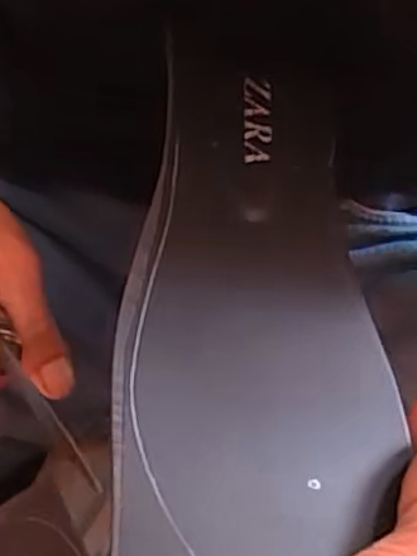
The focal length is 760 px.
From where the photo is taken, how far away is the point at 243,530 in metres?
0.23

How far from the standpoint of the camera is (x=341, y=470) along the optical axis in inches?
9.96

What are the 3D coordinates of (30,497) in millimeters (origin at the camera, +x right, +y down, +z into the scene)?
(-79, 97, 331)

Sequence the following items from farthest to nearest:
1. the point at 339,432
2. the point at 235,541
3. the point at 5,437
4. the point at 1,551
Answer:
the point at 5,437 > the point at 1,551 > the point at 339,432 > the point at 235,541

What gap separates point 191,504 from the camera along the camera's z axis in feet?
0.75

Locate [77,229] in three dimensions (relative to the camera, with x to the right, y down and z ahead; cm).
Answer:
(-7.3, -2.7, 42.8)

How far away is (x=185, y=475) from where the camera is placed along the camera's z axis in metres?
0.23

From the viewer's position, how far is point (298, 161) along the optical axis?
1.035 ft

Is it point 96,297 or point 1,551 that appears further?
point 96,297

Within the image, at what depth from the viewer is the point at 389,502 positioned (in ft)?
0.81

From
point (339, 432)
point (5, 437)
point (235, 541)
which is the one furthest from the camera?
point (5, 437)

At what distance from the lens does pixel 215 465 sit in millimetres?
238

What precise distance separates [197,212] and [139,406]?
0.267 feet

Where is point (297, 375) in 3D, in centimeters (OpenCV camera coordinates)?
(3.2, 3.5, 26.7)

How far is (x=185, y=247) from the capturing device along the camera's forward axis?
0.901 ft

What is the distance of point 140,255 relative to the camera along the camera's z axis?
0.877 ft

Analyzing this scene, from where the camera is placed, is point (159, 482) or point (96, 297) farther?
point (96, 297)

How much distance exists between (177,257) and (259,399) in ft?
0.19

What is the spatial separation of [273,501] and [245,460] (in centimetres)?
1.6

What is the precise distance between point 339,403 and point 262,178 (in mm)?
96

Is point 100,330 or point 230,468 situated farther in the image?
point 100,330

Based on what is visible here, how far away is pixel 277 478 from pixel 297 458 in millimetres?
11

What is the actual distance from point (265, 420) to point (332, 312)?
5.5 centimetres
